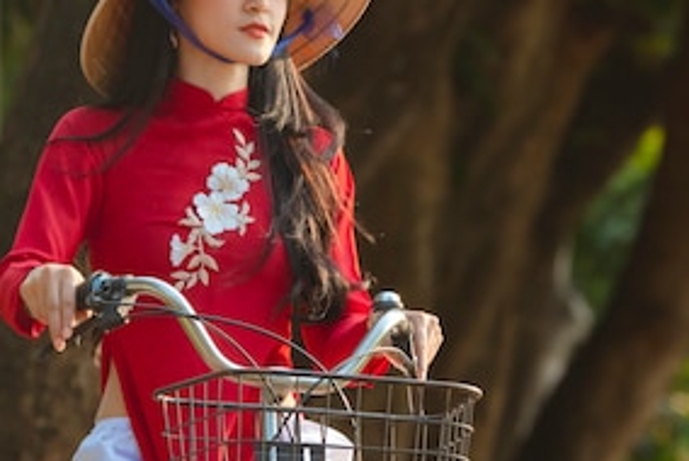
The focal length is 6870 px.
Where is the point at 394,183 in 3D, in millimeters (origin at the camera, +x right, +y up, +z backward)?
(165, 157, -22846)

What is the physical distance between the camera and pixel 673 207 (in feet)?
96.1

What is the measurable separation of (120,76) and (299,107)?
1.12 ft

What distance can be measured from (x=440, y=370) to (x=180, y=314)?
43.3ft

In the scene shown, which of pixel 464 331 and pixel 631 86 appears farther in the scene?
pixel 631 86

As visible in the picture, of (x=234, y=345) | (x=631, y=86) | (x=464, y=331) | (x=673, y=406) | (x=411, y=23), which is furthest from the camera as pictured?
(x=673, y=406)

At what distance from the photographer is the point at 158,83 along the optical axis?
1250cm

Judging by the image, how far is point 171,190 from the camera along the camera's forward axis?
12299mm

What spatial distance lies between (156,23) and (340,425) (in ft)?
12.9

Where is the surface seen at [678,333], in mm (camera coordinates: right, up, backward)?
(1423, -440, -29272)

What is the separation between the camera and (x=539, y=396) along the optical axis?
109ft

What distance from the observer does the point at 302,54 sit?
13169 mm

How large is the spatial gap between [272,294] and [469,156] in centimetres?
1370

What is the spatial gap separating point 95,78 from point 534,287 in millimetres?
17531

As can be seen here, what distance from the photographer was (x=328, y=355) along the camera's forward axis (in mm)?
12425

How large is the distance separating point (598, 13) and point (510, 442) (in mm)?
2379

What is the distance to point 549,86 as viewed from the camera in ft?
90.0

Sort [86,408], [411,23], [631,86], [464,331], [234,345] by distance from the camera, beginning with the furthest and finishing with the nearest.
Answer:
[631,86]
[464,331]
[411,23]
[86,408]
[234,345]

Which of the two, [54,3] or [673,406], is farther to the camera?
[673,406]

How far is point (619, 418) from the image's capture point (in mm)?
29059

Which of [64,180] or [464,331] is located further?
[464,331]

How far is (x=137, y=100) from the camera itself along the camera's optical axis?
12.5m

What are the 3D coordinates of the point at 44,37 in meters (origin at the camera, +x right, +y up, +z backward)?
(-0.74, 0.48, -16.99)
